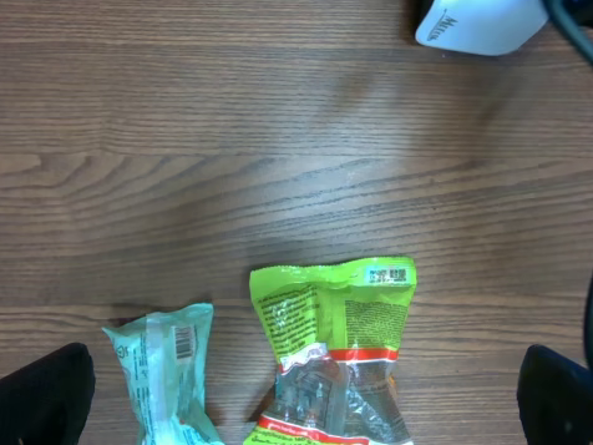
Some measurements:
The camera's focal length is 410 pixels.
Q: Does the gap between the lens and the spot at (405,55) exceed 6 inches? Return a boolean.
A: true
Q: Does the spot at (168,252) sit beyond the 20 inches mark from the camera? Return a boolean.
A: false
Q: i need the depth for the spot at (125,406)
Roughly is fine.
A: 13 inches
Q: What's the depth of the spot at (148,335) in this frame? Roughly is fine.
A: 12 inches
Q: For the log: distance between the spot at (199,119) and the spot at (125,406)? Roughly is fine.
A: 10 inches
